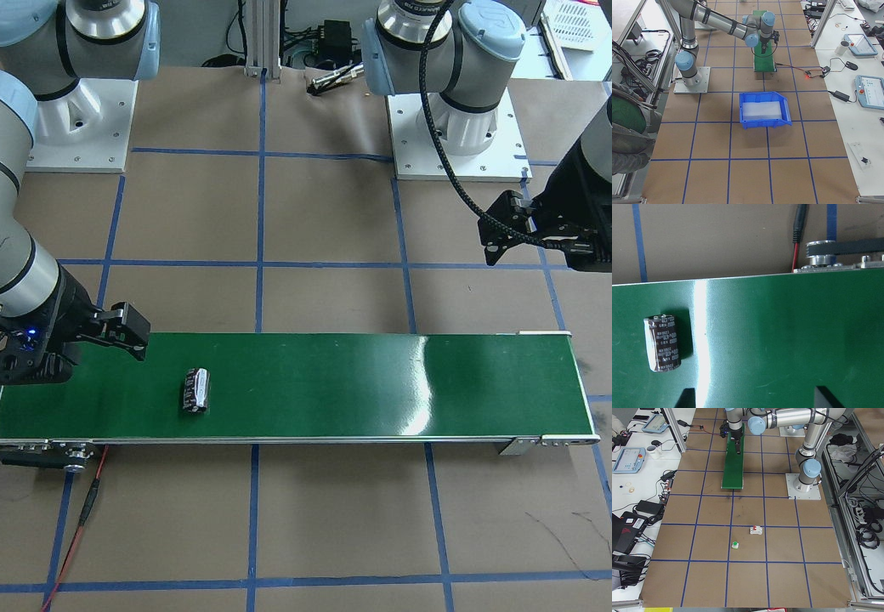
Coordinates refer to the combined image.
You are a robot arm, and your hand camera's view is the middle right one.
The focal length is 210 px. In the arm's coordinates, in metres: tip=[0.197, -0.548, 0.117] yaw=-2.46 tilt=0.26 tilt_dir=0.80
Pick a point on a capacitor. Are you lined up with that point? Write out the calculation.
Capacitor: pixel (663, 343)
Spot straight below the gripper: (763, 368)
Gap right in the image: about -0.096 m
Gap up in the image: about 0.025 m
Image right, in the arm's axes = (cos(yaw), sin(yaw)) = (cos(-2.46), sin(-2.46)) = (-0.777, -0.630)
Image up, in the arm's axes = (-sin(yaw), cos(yaw)) = (0.630, -0.777)
Move = gap right * image right + gap up * image up = -0.096 * (-0.777, -0.630) + 0.025 * (0.630, -0.777) = (0.090, 0.041) m
Target = tip + move = (0.197, -0.548) + (0.090, 0.041) = (0.287, -0.507) m
Length of the move = sqrt(0.090^2 + 0.041^2) = 0.099 m
Lined up (within 0.02 m)? 0.099 >= 0.02, so no
